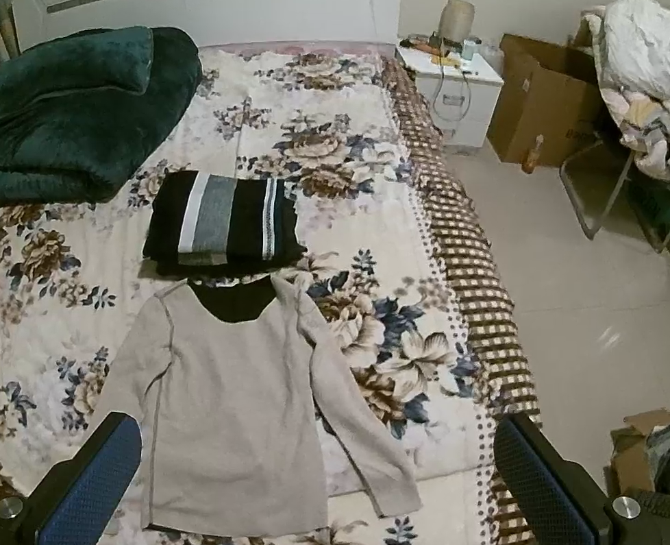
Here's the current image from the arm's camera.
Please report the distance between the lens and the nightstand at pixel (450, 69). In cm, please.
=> About 162.9cm.
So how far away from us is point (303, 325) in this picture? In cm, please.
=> It's roughly 76.4cm from the lens.
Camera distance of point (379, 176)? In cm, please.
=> 107.0cm from the camera.
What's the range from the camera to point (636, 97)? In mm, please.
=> It's about 1261mm away.
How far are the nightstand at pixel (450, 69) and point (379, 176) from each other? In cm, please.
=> It's about 92.9cm.
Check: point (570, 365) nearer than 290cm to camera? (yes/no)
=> yes
